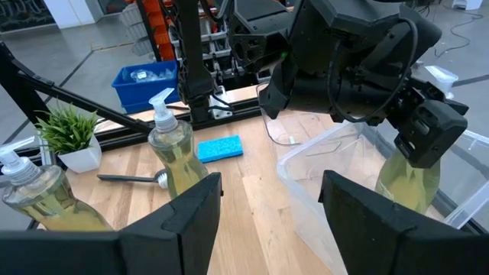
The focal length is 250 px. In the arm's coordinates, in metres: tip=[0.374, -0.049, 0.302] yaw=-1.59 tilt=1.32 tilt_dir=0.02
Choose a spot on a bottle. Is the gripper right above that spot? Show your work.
Bottle: pixel (38, 195)
Where the gripper would land: below the picture
Error right in the picture ~ -0.272 m
Error up in the picture ~ 0.116 m
Picture right, in the arm's axes = (cos(yaw), sin(yaw)) = (cos(-1.59), sin(-1.59)) = (-0.019, -1.000)
Picture up, in the arm's axes = (-sin(yaw), cos(yaw)) = (1.000, -0.019)
Move = error right * picture right + error up * picture up = -0.272 * (-0.019, -1.000) + 0.116 * (1.000, -0.019) = (0.121, 0.270) m
Target = tip + move = (0.374, -0.049) + (0.121, 0.270) = (0.495, 0.221) m
Distance to move = sqrt(0.121**2 + 0.270**2) = 0.296 m
Lined up (within 0.02 m)? 0.296 >= 0.02, so no
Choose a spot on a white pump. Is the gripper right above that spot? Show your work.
White pump: pixel (165, 121)
Where the gripper would land: below the picture
Error right in the picture ~ -0.128 m
Error up in the picture ~ 0.198 m
Picture right, in the arm's axes = (cos(yaw), sin(yaw)) = (cos(-1.59), sin(-1.59)) = (-0.019, -1.000)
Picture up, in the arm's axes = (-sin(yaw), cos(yaw)) = (1.000, -0.019)
Move = error right * picture right + error up * picture up = -0.128 * (-0.019, -1.000) + 0.198 * (1.000, -0.019) = (0.200, 0.124) m
Target = tip + move = (0.374, -0.049) + (0.200, 0.124) = (0.574, 0.075) m
Distance to move = sqrt(0.200**2 + 0.124**2) = 0.235 m
Lined up (within 0.02 m)? 0.235 >= 0.02, so no
